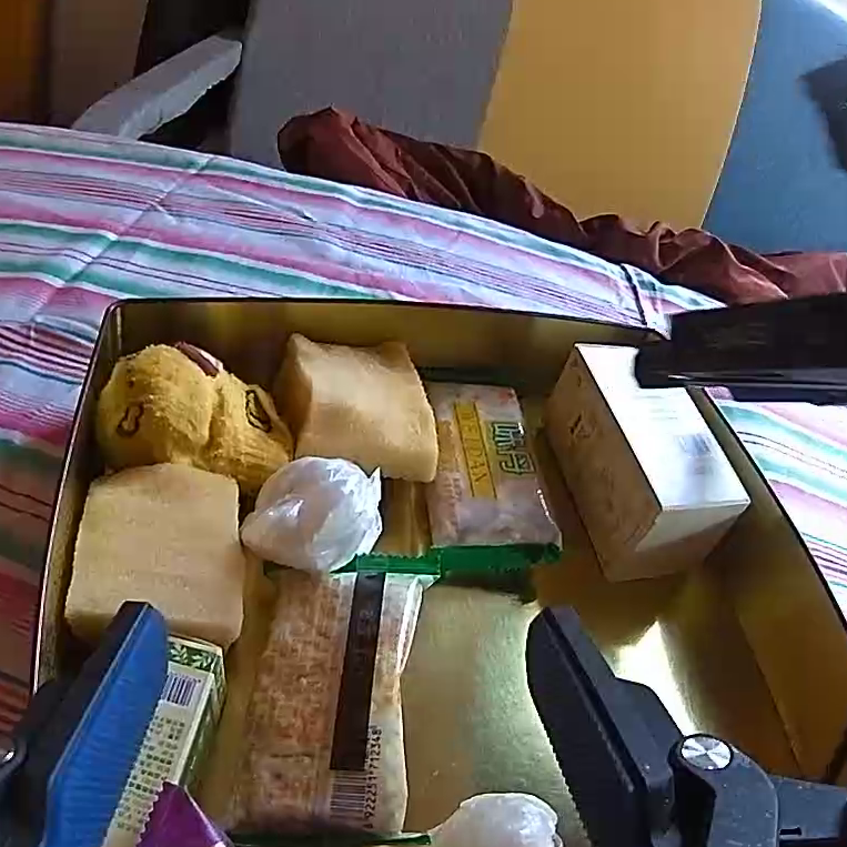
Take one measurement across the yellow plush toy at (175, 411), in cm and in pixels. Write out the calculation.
Physical size ≈ 7.7 cm
Endpoints: (99, 397), (290, 433)
Size in the image = √((290 − 99)² + (433 − 397)²) = 194 px
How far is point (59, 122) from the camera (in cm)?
127.0
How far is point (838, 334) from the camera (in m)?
0.13
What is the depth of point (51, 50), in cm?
116.1
